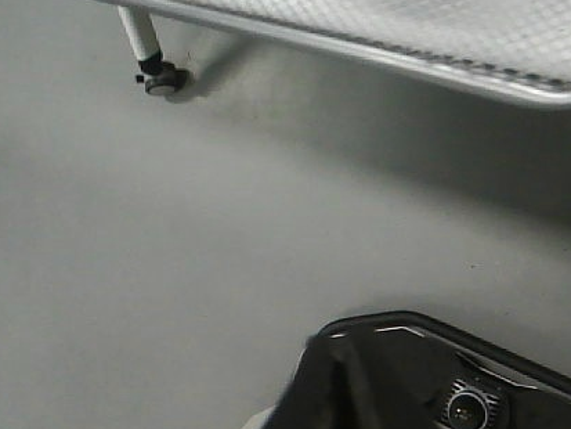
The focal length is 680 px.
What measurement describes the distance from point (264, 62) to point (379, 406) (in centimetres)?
114.3

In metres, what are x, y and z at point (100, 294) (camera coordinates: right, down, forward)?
(-0.350, 0.151, 1.334)

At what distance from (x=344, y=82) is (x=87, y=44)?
1.922 feet

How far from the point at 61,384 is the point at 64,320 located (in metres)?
0.121

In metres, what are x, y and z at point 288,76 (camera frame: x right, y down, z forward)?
(0.005, -0.236, 1.164)

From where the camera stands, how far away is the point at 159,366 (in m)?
1.254

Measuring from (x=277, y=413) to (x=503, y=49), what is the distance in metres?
0.149

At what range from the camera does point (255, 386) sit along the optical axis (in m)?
1.154

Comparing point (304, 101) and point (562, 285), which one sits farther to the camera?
point (304, 101)

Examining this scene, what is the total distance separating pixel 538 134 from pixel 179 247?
653 mm

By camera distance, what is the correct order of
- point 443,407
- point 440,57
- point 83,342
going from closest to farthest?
1. point 440,57
2. point 443,407
3. point 83,342

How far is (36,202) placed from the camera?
1437 mm

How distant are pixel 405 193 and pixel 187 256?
426 mm

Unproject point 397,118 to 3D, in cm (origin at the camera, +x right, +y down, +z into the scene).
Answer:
(17.6, -15.1, 105.6)

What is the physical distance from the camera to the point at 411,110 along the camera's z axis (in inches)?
41.17

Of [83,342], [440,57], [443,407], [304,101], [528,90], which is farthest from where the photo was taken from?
[83,342]

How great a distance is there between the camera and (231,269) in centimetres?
119.3

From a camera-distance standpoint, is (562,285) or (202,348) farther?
(202,348)

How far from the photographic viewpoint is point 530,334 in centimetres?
93.4

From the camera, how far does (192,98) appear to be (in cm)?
126.2

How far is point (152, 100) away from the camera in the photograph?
51.50 inches

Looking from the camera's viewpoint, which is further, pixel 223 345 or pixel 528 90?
pixel 223 345

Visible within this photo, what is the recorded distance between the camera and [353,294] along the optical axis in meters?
1.073
